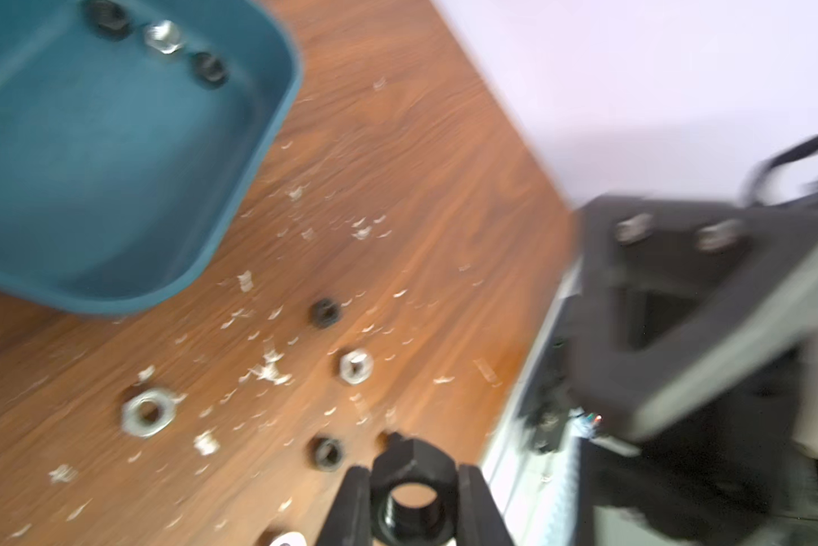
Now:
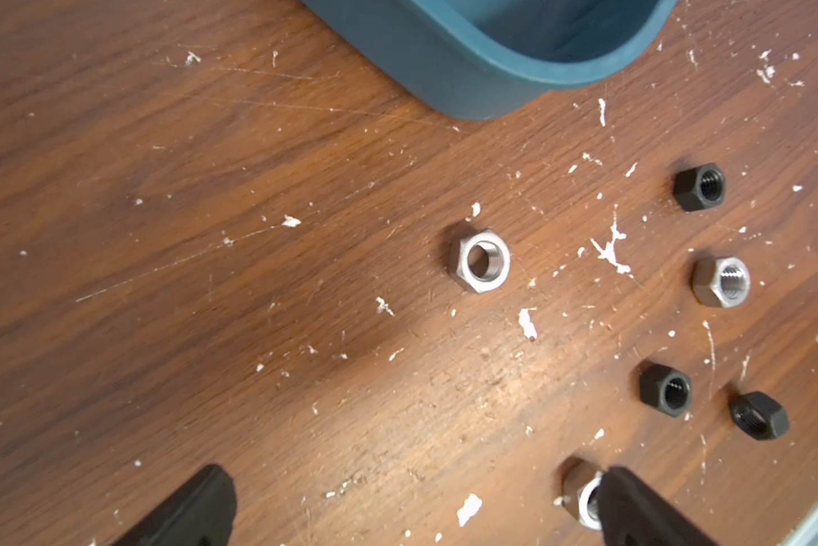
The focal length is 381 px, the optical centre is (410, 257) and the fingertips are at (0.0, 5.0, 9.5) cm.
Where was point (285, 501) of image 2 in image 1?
out of view
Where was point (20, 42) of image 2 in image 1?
out of view
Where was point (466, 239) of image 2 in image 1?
[128, 402]
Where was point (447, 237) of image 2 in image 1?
[121, 401]
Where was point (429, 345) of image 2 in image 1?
[111, 492]
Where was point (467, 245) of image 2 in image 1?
[130, 406]
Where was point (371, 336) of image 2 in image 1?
[48, 506]
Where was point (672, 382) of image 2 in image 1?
[328, 447]
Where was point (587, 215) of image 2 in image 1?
[244, 353]
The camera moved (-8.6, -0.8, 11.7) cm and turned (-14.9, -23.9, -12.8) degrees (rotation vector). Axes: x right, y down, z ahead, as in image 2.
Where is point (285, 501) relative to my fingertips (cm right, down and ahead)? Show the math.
In image 1: out of view, so can't triangulate
Depth ≈ 15.1 cm
Right of the camera ≈ -5.0 cm
Down from the camera ≈ 8.9 cm
Offset = (right, down, depth) - fingertips = (-5.0, 8.9, 15.1) - (0.0, 5.0, 9.5) = (-5.0, 3.9, 5.6) cm
Would closing now pinch that exact spot? no
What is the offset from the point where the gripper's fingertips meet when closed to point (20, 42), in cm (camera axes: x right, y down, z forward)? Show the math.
In image 1: out of view, so can't triangulate
Depth ≈ 13.0 cm
Right of the camera ≈ -13.3 cm
Down from the camera ≈ -6.9 cm
Offset = (right, down, depth) - fingertips = (-13.3, -6.9, 13.0) - (0.0, 5.0, 9.5) = (-13.3, -11.9, 3.5) cm
Would closing now pinch that exact spot? no
